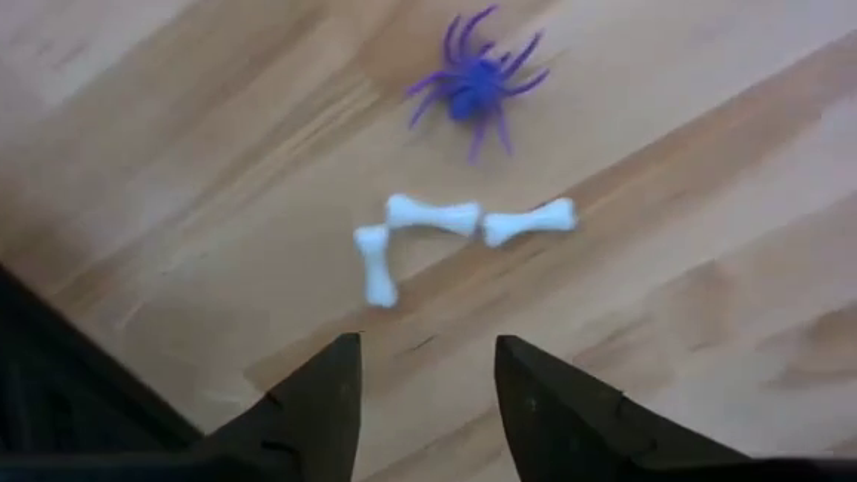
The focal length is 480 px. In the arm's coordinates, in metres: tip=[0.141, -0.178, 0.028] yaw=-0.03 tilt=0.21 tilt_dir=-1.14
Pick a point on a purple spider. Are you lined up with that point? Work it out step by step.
Purple spider: pixel (473, 83)
Going straight down, the gripper lands at: (408, 266)
Error right in the image ≈ 0.014 m
Error up in the image ≈ 0.051 m
Image right, in the arm's axes = (cos(yaw), sin(yaw)) = (cos(-0.03), sin(-0.03)) = (1.000, -0.030)
Image up, in the arm's axes = (-sin(yaw), cos(yaw)) = (0.030, 1.000)
Move = error right × image right + error up × image up = 0.014 × (1.000, -0.030) + 0.051 × (0.030, 1.000) = (0.016, 0.051) m
Target = tip + move = (0.141, -0.178) + (0.016, 0.051) = (0.157, -0.127) m
Length of the move = √(0.016² + 0.051²) = 0.053 m
Lined up (within 0.02 m)? 0.053 ≥ 0.02, so no
